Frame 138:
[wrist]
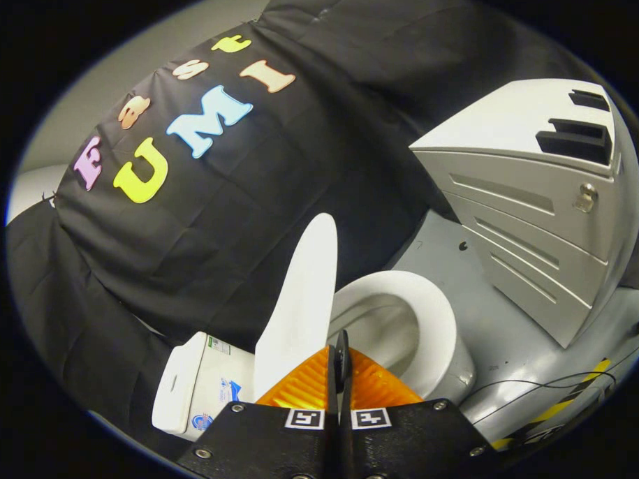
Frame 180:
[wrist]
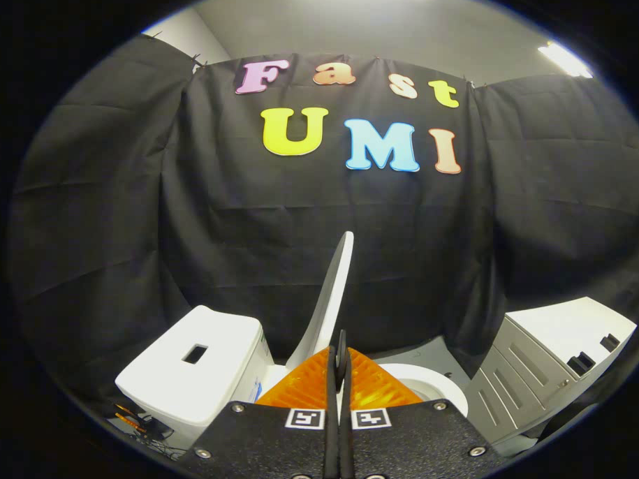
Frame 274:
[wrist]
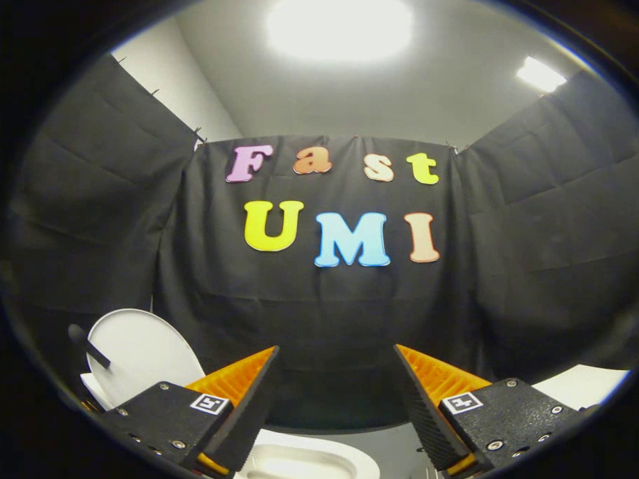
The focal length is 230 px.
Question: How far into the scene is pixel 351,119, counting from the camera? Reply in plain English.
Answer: 2801 mm.

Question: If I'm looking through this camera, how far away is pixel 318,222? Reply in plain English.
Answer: 1218 mm or so.

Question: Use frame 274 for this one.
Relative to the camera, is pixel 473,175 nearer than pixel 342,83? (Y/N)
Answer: Y

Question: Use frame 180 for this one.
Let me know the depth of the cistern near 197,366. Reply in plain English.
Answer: That's 282 mm.

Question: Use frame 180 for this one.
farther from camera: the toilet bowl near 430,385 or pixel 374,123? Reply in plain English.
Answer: Pixel 374,123 sits farther back.

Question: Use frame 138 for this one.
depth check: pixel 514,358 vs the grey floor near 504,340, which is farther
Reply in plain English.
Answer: Farther: the grey floor near 504,340

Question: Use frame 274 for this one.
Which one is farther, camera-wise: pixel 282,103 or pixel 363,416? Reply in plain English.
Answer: I think pixel 282,103.

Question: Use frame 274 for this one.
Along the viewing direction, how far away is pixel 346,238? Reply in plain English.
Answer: Somewhere near 1167 mm.

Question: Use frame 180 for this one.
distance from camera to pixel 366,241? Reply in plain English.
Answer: It's 1064 mm away.

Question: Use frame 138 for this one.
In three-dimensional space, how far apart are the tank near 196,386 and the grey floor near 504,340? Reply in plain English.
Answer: ~770 mm

